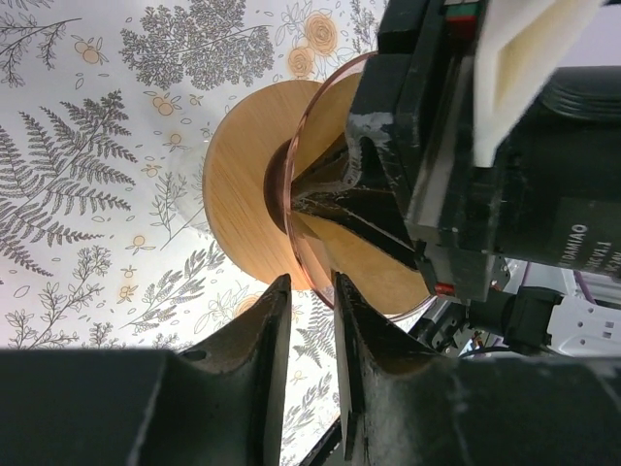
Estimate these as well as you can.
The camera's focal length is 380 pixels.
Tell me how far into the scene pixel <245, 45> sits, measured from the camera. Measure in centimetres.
33.9
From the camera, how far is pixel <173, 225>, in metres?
0.319
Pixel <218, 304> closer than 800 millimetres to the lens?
yes
